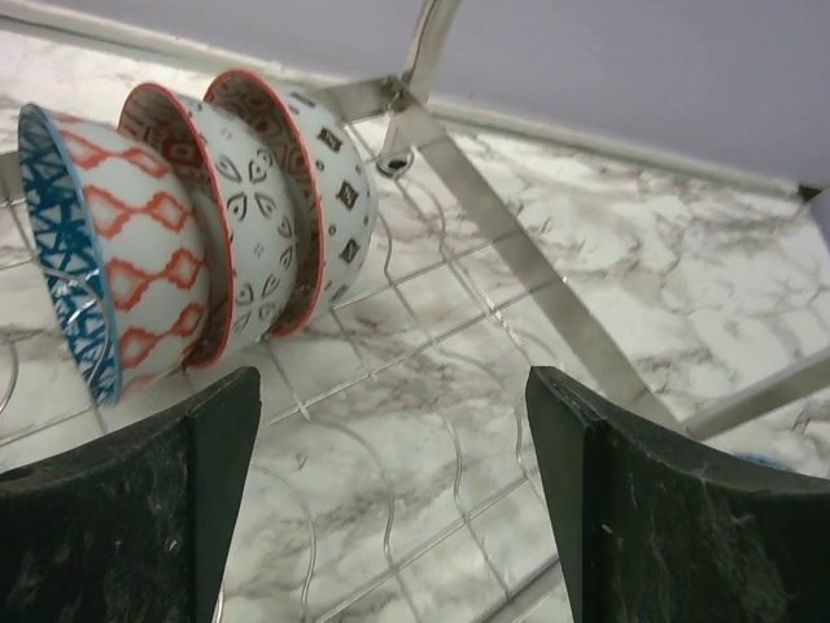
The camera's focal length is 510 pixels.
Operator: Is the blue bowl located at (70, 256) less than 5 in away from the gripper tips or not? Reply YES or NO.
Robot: NO
